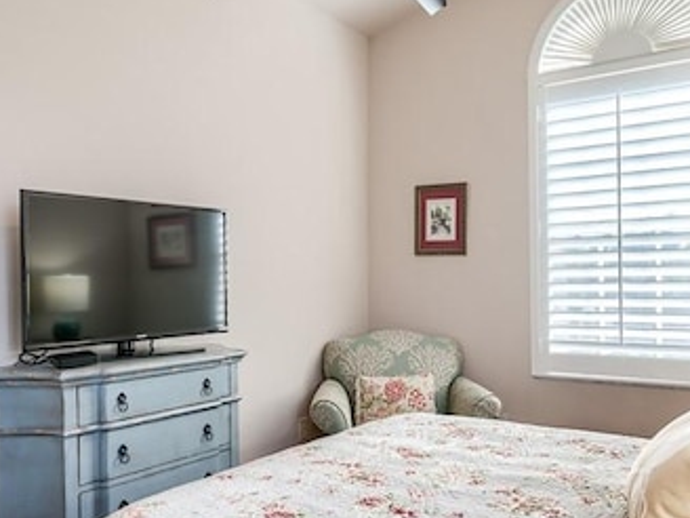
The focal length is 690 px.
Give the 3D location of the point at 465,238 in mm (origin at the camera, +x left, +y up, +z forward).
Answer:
(-713, 111, 4040)

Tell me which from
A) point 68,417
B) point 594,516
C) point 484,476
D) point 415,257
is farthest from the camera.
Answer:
point 415,257

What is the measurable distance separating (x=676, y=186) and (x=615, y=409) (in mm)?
1177

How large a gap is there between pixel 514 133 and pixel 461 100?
0.40 meters

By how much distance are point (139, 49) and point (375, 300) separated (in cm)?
212

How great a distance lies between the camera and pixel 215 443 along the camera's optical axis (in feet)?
9.37

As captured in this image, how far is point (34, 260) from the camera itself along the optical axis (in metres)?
2.36

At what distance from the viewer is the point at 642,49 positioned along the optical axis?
3525 mm

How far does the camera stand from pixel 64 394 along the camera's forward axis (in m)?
2.26

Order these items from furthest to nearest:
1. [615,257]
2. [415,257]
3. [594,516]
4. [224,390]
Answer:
[415,257], [615,257], [224,390], [594,516]

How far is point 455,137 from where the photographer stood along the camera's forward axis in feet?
13.5

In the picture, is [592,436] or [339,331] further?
[339,331]

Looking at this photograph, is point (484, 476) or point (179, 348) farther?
point (179, 348)

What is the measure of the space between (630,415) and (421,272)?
56.4 inches

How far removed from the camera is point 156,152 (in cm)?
312

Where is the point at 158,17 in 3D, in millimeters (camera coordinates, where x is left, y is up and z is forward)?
(830, 1071, 3141)

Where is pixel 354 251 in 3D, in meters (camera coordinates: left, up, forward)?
(-0.06, 0.04, 4.33)

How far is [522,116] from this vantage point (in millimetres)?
3863

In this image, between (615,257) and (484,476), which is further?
(615,257)

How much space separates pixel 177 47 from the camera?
3.23 m

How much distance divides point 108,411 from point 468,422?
132 centimetres

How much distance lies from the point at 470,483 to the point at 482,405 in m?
1.77

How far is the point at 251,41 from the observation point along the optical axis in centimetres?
362
